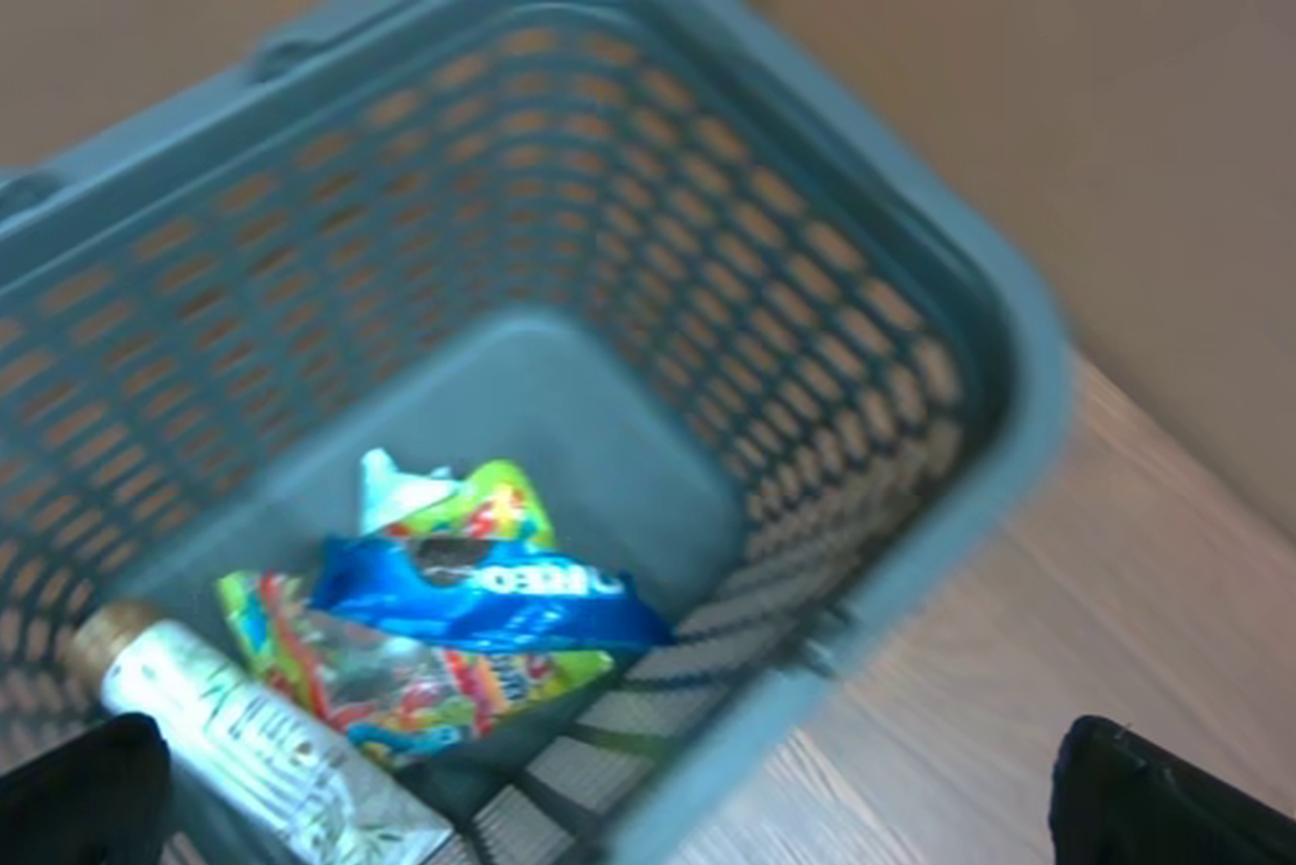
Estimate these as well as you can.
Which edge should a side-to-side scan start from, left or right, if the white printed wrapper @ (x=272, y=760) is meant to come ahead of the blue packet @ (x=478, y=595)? Left.
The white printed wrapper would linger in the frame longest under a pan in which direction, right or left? Left.
